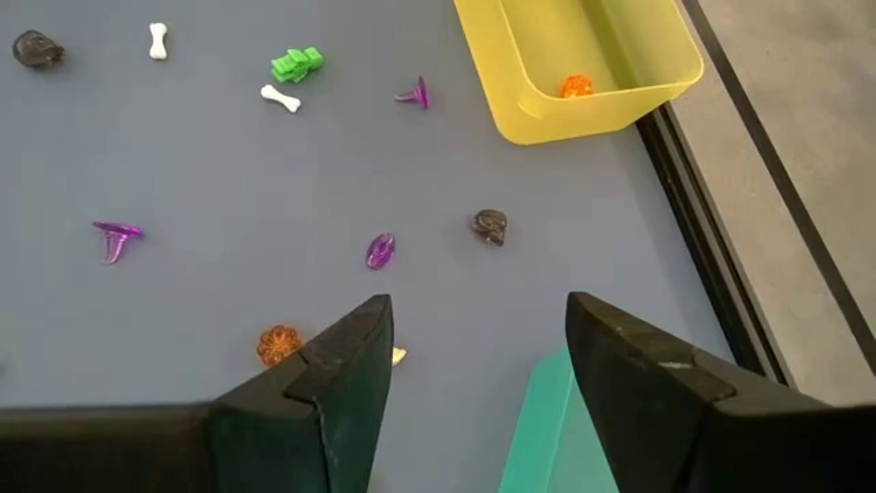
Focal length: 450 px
Q: Determine the 3D coordinates of the orange trinket in the camera frame, defined as x right, y down, z forward, and express them in inches.
A: (4.1, -4.7, 13.0)
Q: Taking the camera as the origin, where is the dark skull? Express it as x, y, z in inches along x right, y down, z forward.
A: (1.3, -0.5, 11.2)
Q: How many inches is the orange pumpkin from the camera along each axis? The axes are x right, y down, z forward; give signed x, y, z.
A: (-3.4, 2.1, 9.5)
